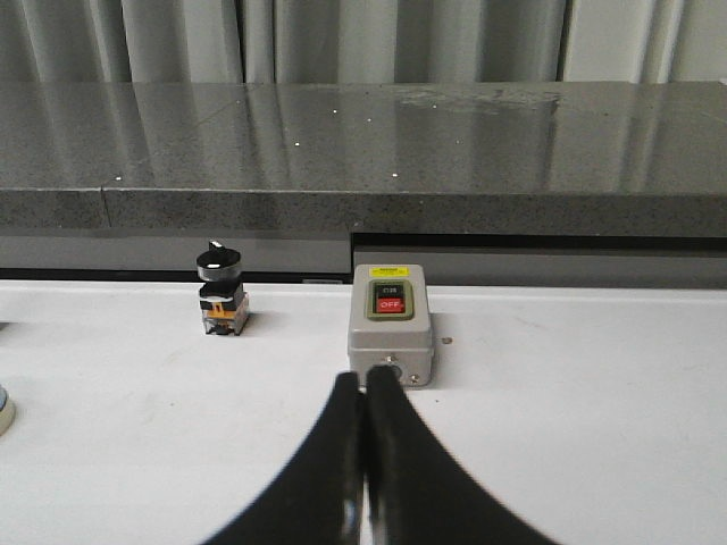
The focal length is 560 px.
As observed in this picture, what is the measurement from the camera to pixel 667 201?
473 millimetres

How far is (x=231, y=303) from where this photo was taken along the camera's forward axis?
0.449 metres

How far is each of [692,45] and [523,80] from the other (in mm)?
291

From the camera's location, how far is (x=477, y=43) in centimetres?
103.4

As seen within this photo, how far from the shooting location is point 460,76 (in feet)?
3.555

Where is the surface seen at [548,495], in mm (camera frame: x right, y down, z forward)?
(105, 132, 316)

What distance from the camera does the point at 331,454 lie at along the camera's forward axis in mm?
80

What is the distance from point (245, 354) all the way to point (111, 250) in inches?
8.09

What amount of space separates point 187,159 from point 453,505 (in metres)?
0.575

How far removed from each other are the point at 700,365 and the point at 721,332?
2.36 inches

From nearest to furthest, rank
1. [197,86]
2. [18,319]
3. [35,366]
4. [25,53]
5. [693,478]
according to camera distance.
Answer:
[693,478], [35,366], [18,319], [197,86], [25,53]

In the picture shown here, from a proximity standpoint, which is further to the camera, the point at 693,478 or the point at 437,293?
the point at 437,293

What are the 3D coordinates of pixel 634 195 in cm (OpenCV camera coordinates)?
(23.1, -5.3, 47.5)

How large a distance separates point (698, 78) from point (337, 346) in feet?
3.106

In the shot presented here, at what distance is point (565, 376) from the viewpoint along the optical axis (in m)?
0.410

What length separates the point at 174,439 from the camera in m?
0.359

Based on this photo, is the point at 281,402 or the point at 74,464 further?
the point at 281,402

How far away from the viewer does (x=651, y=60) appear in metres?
1.015

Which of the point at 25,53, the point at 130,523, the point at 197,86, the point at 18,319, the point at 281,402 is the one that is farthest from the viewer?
the point at 25,53

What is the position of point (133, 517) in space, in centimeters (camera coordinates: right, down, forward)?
(-12.4, 14.1, 30.8)

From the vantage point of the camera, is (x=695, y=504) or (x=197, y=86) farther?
(x=197, y=86)

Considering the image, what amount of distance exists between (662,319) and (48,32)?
1.138 m

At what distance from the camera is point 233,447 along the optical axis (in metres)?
0.353
